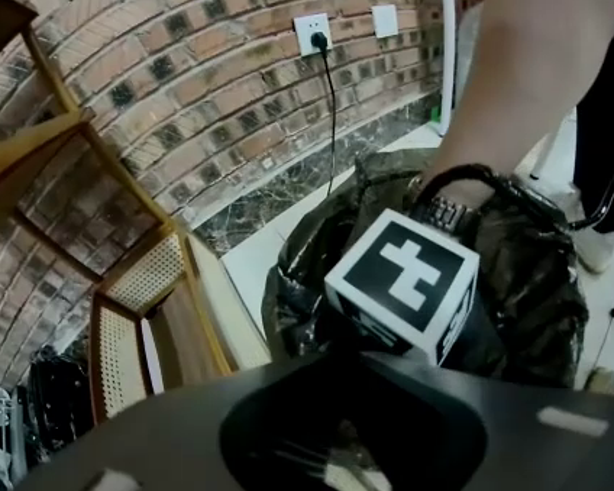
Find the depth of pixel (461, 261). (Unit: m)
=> 0.097
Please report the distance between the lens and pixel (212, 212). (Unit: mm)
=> 533
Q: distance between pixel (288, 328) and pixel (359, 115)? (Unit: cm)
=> 65.3
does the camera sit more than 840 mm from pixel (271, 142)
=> No
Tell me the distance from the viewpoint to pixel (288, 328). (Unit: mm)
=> 149
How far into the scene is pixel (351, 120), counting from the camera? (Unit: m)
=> 0.586
